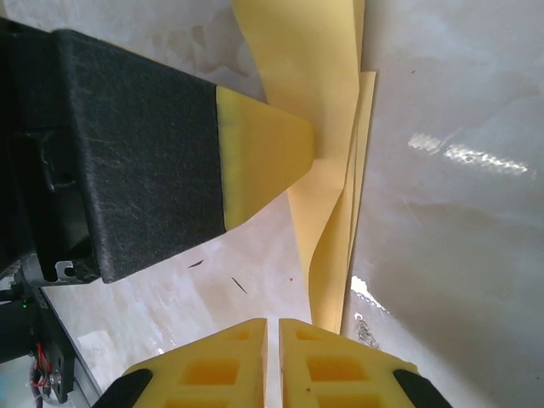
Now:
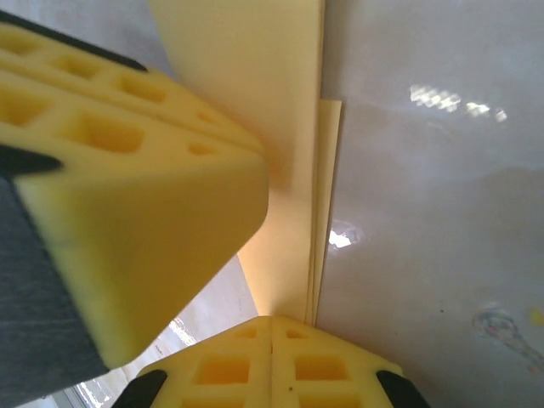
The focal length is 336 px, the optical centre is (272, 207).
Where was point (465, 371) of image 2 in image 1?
out of view
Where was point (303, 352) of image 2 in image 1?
on the gripper
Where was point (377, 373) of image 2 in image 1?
on the gripper
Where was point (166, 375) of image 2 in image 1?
on the gripper
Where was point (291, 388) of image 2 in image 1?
on the gripper
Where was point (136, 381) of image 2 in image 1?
on the gripper
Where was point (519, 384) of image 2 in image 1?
out of view
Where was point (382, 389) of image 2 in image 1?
on the gripper
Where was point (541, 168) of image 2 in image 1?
out of view
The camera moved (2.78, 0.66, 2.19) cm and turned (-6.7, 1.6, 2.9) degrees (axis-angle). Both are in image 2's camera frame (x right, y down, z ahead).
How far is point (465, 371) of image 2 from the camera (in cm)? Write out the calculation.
In image 1: out of view, so can't triangulate
Estimated depth ≈ 6.2 cm
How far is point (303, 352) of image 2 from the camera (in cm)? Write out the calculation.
In image 1: it moves with the camera, so can't triangulate
Estimated depth ≈ 7.0 cm
